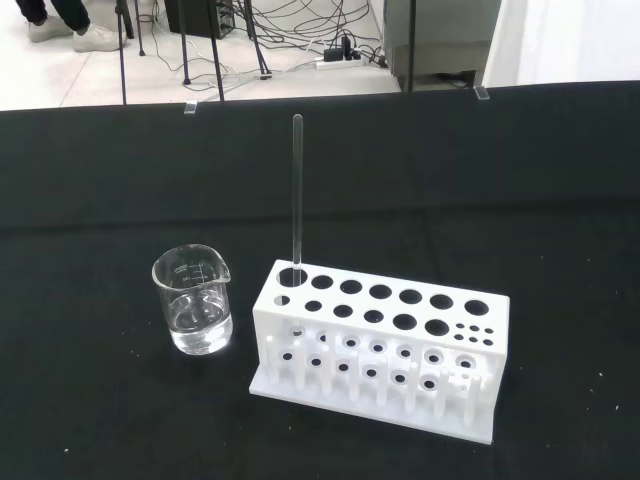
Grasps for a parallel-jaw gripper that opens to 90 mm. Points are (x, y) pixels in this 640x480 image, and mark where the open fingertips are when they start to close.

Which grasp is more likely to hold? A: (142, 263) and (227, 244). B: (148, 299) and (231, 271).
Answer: B

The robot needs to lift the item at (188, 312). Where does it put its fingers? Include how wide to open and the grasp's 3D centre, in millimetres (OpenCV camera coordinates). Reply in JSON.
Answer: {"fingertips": [[147, 297], [237, 275]], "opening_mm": 90, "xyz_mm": [-130, 46, 613]}

